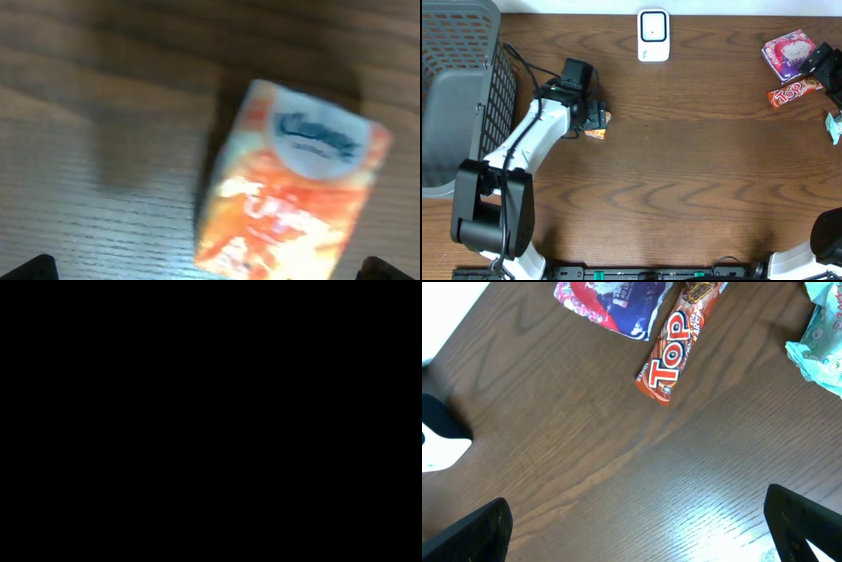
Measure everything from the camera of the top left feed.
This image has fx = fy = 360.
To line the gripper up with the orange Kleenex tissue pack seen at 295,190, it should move 0.032 m to the right and 0.006 m up.
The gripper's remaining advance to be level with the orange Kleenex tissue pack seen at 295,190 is 0.034 m.
